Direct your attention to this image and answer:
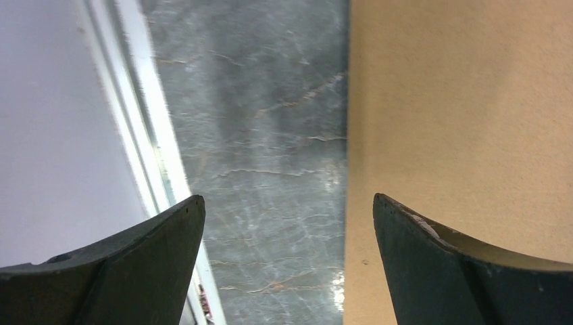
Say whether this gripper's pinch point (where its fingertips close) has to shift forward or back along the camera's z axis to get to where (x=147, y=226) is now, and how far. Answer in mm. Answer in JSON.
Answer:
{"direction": "back", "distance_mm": 50}

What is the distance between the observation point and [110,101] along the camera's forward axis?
234 millimetres

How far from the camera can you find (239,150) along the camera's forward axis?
18.1 centimetres

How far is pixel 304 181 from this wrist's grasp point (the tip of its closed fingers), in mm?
35

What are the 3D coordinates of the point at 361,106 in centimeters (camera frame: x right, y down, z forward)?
(3.7, -3.0, 15.4)

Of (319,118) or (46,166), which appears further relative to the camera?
(46,166)

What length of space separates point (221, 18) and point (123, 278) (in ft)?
0.422

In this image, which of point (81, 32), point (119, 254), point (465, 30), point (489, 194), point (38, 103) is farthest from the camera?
point (81, 32)

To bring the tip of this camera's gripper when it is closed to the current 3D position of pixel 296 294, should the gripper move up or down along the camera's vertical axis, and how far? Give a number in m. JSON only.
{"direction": "down", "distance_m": 0.083}

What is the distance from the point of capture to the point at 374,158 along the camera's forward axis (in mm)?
166

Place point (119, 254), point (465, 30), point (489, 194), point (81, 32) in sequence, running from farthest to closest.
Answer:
point (81, 32) → point (489, 194) → point (465, 30) → point (119, 254)

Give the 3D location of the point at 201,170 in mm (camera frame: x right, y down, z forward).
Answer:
(-60, 5, 193)

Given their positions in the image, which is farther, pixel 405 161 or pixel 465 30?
pixel 405 161

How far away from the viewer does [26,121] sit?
179 millimetres

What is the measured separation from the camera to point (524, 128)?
146 millimetres

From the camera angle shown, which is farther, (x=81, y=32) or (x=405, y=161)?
(x=81, y=32)

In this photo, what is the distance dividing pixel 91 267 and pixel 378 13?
0.477 feet

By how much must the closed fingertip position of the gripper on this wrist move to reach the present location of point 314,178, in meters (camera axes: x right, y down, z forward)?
(0.016, -0.009, 0.031)

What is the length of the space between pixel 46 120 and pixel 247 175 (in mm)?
139

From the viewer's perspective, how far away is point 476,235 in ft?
0.576

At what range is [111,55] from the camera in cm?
20.1

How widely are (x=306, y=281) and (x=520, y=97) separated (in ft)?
0.571

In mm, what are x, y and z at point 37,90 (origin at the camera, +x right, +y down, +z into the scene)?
(-163, -47, 186)

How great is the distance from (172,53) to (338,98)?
0.096m

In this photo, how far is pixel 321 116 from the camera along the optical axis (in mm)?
163

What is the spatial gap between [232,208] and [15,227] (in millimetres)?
127

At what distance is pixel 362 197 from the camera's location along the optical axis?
0.584ft
